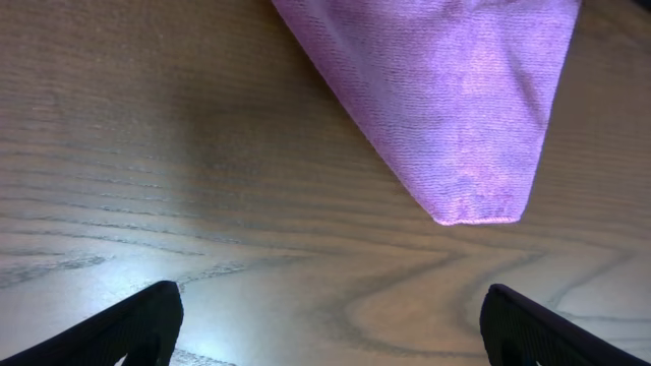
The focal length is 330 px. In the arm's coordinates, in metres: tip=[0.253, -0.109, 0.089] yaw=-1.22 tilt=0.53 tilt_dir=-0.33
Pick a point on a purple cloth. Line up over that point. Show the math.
Purple cloth: at (439, 67)
Where the gripper would land: (265, 233)
Offset right in the picture ~ 0.104 m
Offset up in the picture ~ 0.100 m
Picture right, in the arm's axes = (cos(yaw), sin(yaw)) = (cos(-1.22), sin(-1.22)) = (0.344, -0.939)
Picture up, in the arm's axes = (-sin(yaw), cos(yaw)) = (0.939, 0.344)
Move = offset right * picture right + offset up * picture up = 0.104 * (0.344, -0.939) + 0.100 * (0.939, 0.344) = (0.130, -0.063) m
New position = tip + move = (0.253, -0.109) + (0.130, -0.063) = (0.383, -0.172) m
Distance to move = sqrt(0.130**2 + (-0.063)**2) = 0.144 m
Lined up before the move (within 0.02 m)? 0.144 >= 0.02, so no
